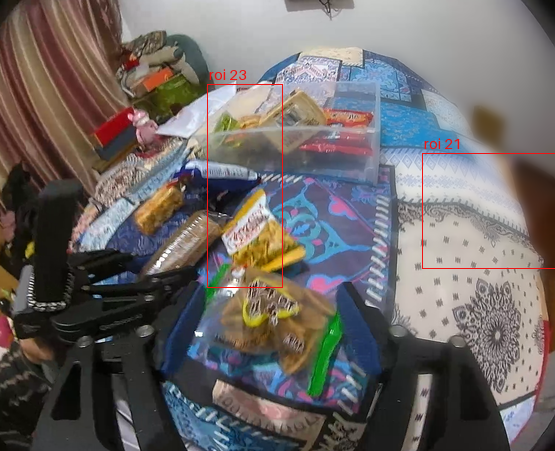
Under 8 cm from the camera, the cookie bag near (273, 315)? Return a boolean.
False
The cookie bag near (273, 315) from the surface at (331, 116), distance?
28 cm
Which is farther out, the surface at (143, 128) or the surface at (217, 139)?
The surface at (143, 128)
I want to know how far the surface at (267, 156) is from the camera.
28 cm
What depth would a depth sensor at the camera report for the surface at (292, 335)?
12 cm
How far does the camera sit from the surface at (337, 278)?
18 cm
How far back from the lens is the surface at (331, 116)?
29 cm
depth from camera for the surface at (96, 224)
35 cm
